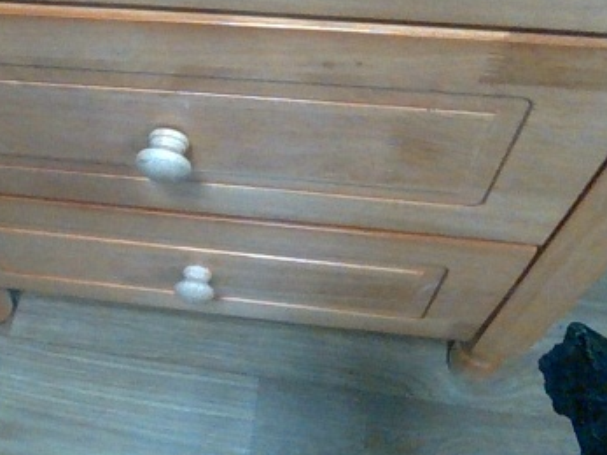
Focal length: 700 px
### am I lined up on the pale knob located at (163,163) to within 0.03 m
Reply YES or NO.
NO

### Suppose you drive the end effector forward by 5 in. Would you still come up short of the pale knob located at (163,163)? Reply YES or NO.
YES

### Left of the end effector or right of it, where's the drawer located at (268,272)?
right

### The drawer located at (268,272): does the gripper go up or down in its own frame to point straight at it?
down

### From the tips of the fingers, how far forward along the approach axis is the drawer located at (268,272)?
26.9 cm

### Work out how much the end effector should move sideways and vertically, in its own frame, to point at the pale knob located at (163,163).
left by 2.5 cm, down by 7.5 cm

